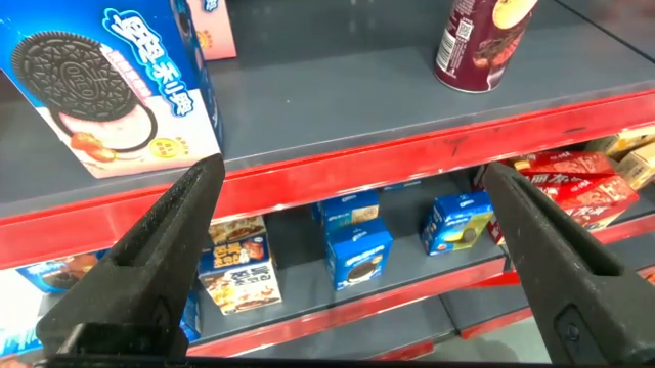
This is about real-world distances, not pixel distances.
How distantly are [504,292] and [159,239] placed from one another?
1155 millimetres

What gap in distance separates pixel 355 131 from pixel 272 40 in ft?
0.524

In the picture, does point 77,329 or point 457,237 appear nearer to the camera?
point 77,329

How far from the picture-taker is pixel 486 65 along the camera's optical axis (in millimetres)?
299

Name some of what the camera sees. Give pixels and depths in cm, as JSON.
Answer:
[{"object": "red shelf lip", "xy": [410, 153], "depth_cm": 29.8}, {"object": "standing can", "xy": [481, 41], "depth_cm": 28.3}, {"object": "blue cookie box", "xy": [102, 87], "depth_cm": 19.7}]

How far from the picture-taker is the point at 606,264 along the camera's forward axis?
0.080 meters

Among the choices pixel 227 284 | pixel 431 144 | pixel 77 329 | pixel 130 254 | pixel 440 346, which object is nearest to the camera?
pixel 77 329

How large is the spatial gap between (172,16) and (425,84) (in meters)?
0.232

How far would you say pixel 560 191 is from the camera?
2.073ft

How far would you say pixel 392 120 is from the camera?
291 millimetres

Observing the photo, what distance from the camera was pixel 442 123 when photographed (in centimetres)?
29.4

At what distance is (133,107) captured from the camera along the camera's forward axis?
21.2cm

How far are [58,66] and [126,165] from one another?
80mm

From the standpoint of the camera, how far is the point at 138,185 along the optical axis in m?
0.247

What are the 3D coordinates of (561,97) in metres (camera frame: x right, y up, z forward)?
(0.222, 0.086, 0.316)

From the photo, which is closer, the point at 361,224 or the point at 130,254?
the point at 130,254

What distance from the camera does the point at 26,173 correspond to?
247 millimetres

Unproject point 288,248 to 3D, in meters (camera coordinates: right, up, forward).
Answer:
(-0.078, -0.121, 0.669)
